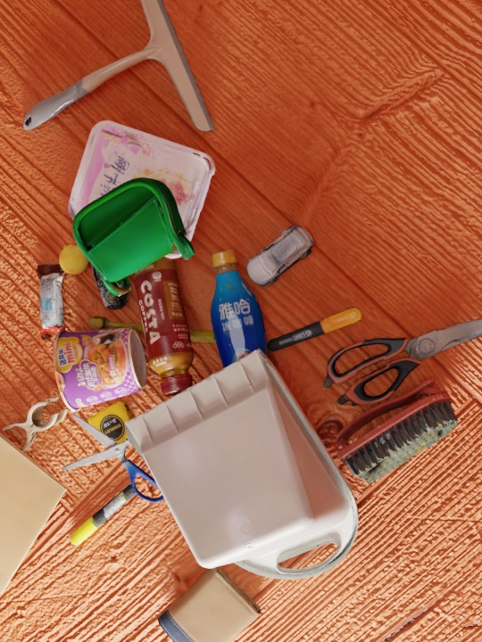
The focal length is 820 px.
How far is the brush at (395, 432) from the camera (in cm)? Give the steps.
Edges: (344, 463), (449, 395)
Physical size parallel to the image plane ≈ 14.8 cm
Apparent size = sqrt((449 - 344)^2 + (463 - 395)^2) = 125 px
Distance = focal length * physical size / apparent size = 820 * 14.8 / 125 = 97.1 cm
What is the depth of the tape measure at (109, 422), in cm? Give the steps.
Edges: (89, 424), (125, 403)
Physical size parallel to the image plane ≈ 5.5 cm
Apparent size = sqrt((125 - 89)^2 + (424 - 403)^2) = 42 px
Distance = focal length * physical size / apparent size = 820 * 5.5 / 42 = 107.4 cm
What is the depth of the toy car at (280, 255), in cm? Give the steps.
Edges: (250, 278), (309, 233)
Physical size parallel to the image plane ≈ 9.1 cm
Apparent size = sqrt((309 - 250)^2 + (278 - 233)^2) = 74 px
Distance = focal length * physical size / apparent size = 820 * 9.1 / 74 = 100.8 cm
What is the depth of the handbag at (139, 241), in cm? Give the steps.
Edges: (82, 254), (176, 202)
Physical size parallel to the image plane ≈ 13.1 cm
Apparent size = sqrt((176 - 82)^2 + (254 - 202)^2) = 107 px
Distance = focal length * physical size / apparent size = 820 * 13.1 / 107 = 100.4 cm
